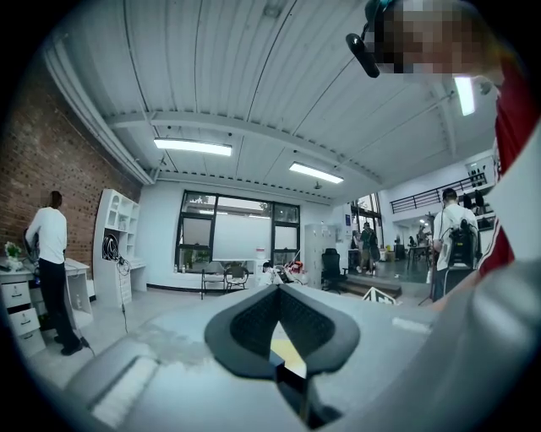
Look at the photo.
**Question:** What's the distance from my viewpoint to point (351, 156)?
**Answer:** 81.9 in.

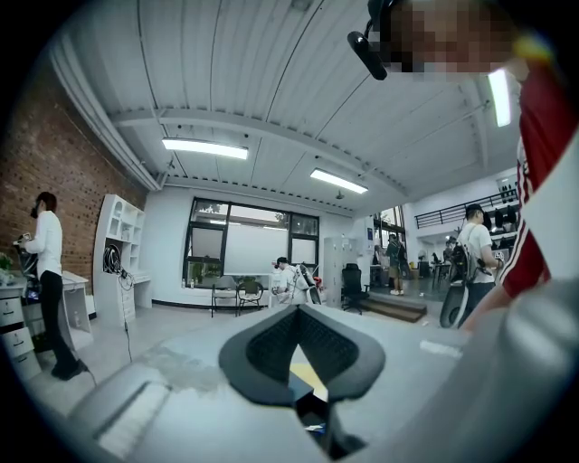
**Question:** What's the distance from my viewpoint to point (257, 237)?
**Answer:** 133.5 in.

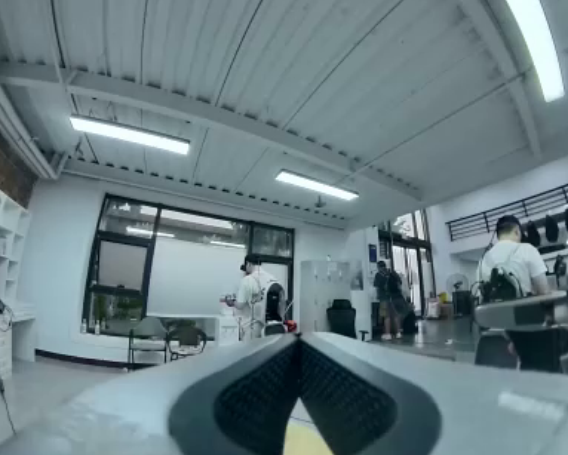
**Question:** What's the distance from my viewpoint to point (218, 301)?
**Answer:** 142.0 in.

